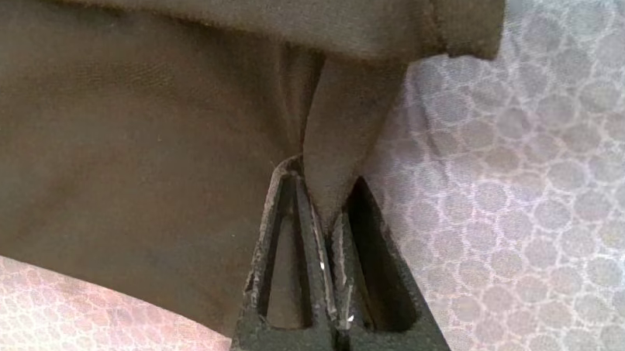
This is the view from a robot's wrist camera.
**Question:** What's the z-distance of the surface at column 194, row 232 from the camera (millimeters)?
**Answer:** 139 millimeters

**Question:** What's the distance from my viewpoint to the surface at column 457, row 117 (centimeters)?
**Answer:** 11.3 centimeters

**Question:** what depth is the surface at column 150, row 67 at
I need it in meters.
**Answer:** 0.123 meters

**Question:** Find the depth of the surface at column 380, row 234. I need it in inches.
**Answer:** 4.0 inches

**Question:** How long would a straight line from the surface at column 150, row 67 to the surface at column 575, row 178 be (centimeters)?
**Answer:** 10.1 centimeters

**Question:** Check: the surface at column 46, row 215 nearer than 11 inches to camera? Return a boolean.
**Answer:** true

